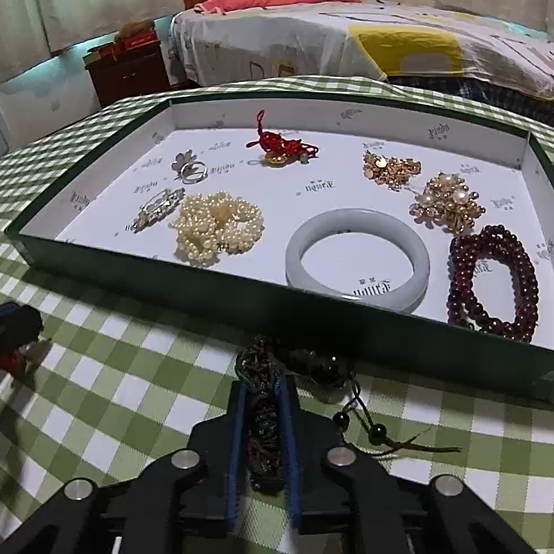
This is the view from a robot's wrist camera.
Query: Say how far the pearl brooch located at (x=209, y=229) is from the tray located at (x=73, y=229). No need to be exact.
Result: Approximately 0.12 meters.
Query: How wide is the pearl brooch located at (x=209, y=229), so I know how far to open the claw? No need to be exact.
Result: 0.05 meters or so.
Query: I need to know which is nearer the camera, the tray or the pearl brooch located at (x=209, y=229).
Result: The pearl brooch is closer to the camera.
